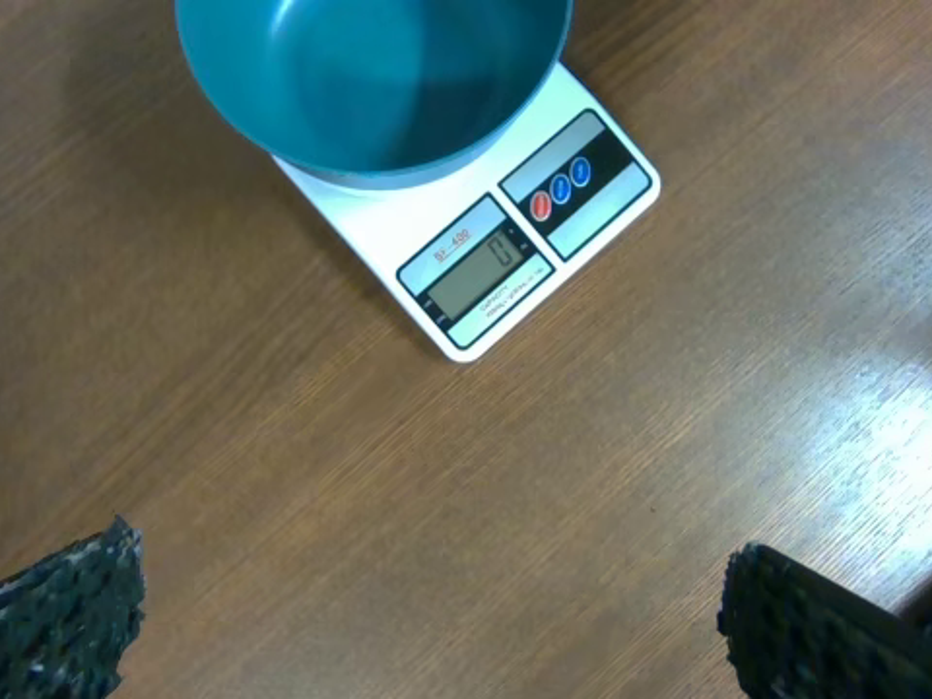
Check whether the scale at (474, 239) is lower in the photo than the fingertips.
no
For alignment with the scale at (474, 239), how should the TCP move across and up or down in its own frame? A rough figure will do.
16 mm right and 23 mm down
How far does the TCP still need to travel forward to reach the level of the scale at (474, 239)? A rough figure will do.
256 mm
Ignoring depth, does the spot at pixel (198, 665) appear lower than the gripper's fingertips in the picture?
yes
